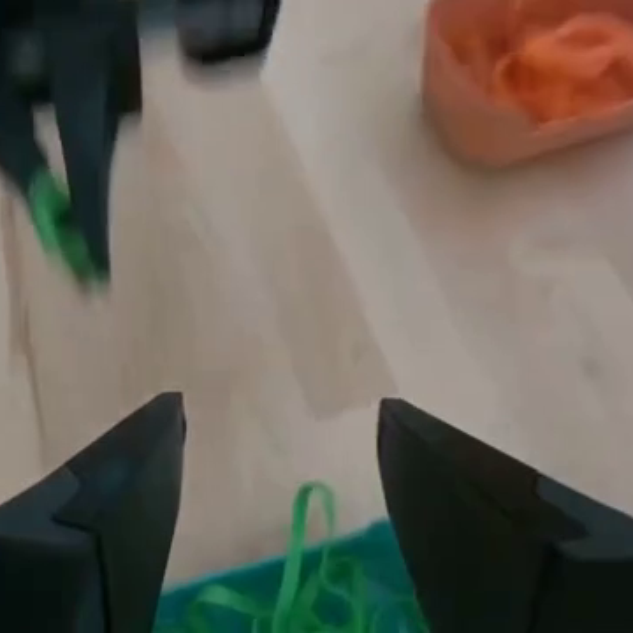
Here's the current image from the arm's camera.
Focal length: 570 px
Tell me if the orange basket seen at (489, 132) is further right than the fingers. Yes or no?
Yes.

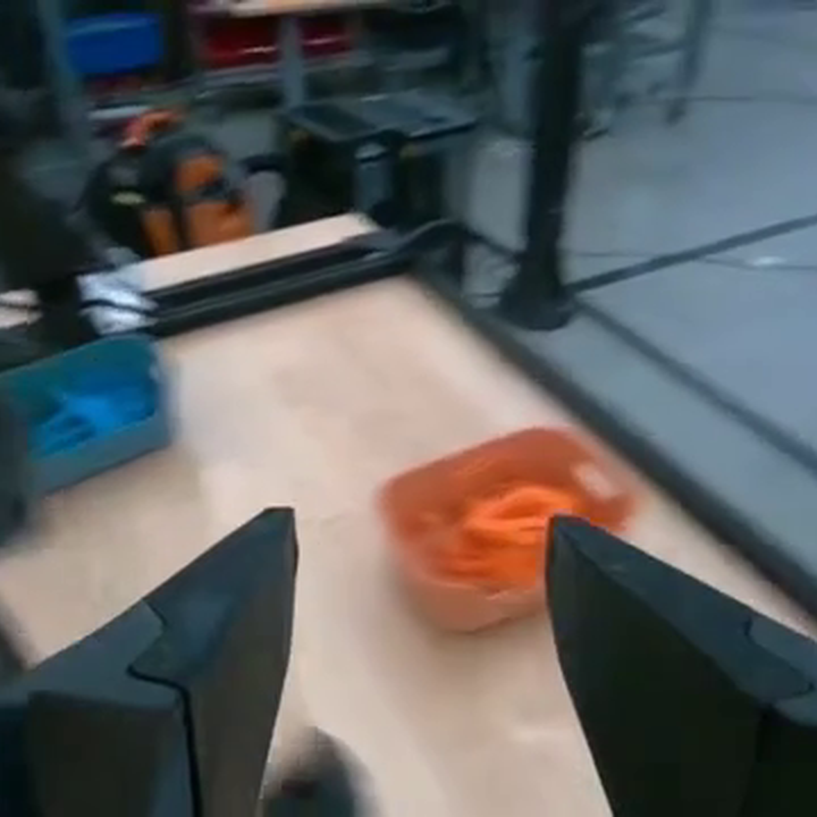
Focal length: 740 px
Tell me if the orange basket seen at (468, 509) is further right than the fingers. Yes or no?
Yes.

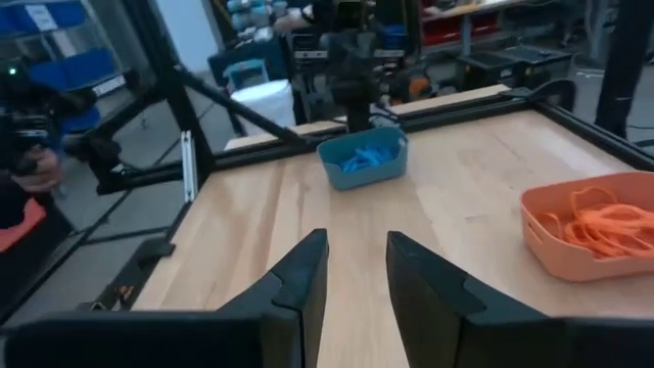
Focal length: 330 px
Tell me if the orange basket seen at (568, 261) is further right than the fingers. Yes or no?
Yes.

